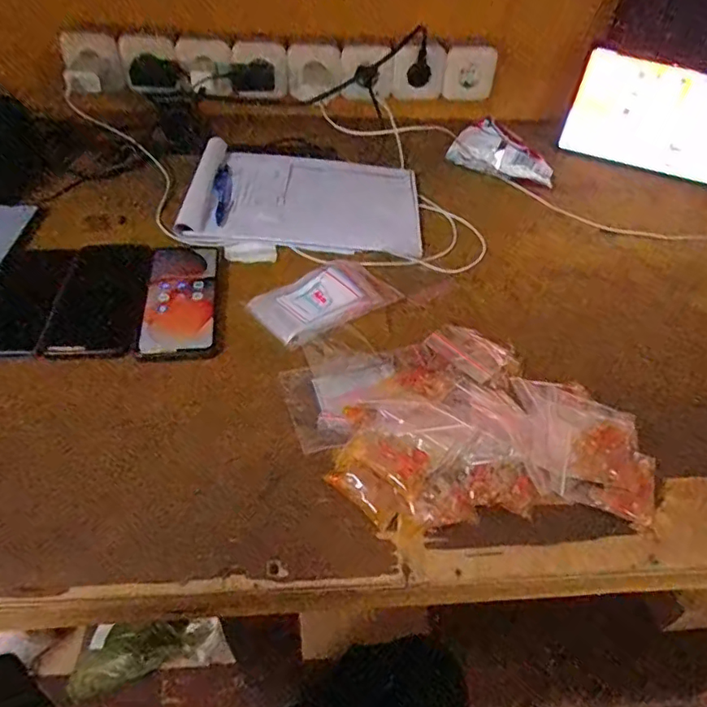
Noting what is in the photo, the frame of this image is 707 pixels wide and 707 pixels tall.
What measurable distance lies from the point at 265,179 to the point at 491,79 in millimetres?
436

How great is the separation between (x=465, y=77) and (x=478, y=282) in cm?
43.2

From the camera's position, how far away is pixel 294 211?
2.409 feet

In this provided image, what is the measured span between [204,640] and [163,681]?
0.082 m

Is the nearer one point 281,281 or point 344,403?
point 344,403

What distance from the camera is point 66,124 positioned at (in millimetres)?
875

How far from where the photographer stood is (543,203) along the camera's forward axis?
788mm

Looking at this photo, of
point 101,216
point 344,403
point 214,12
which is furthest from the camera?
point 214,12

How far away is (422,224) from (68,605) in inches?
22.71

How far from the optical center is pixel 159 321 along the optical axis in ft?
1.833

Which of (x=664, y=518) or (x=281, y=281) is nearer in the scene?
(x=664, y=518)

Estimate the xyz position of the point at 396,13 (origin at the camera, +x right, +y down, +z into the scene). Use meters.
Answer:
(0.067, -0.527, 0.843)

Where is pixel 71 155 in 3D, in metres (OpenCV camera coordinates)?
(-0.494, -0.347, 0.955)

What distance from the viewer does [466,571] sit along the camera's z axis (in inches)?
16.41

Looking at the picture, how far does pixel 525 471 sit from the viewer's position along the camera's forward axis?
1.508 ft

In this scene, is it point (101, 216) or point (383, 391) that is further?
point (101, 216)

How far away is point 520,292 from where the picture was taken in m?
0.658

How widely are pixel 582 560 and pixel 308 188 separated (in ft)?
1.868

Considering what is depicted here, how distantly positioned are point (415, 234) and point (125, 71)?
548mm

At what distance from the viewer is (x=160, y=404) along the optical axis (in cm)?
54.8

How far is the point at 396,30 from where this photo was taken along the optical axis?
2.812 ft

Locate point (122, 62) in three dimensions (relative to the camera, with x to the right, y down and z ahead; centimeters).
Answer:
(-35.8, -44.9, 84.2)

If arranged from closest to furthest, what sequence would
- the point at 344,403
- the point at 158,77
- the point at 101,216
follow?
the point at 344,403 → the point at 101,216 → the point at 158,77
